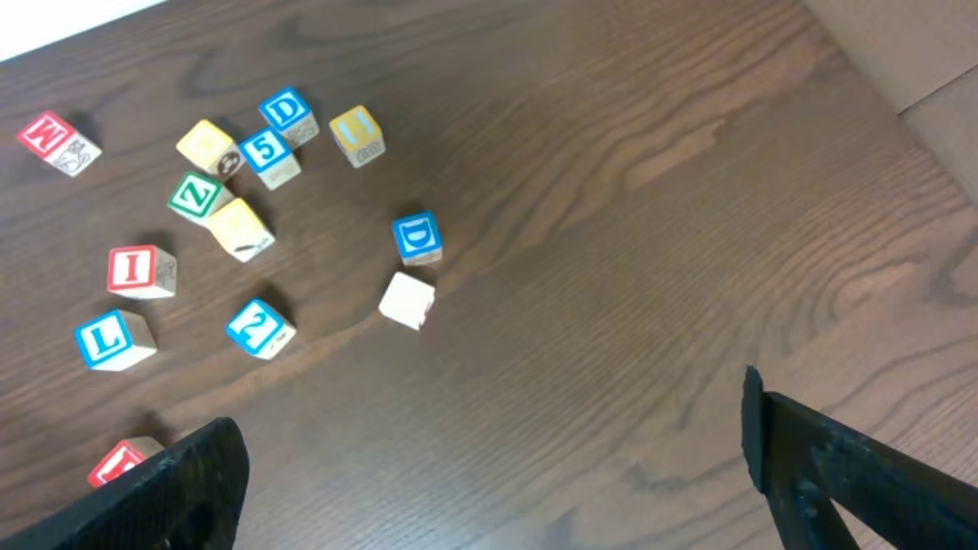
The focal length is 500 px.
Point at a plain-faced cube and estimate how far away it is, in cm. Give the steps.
Pixel: (405, 300)
Edge pixels: (397, 321), (417, 278)
Apparent span = sqrt((417 - 397)^2 + (321 - 278)^2) = 47 px
Physical span: about 3.4 cm
Depth = focal length * physical span / apparent span = 500 * 3.4 / 47 = 36.2 cm
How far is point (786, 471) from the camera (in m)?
0.084
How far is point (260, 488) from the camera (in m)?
0.347
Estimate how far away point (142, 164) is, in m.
0.405
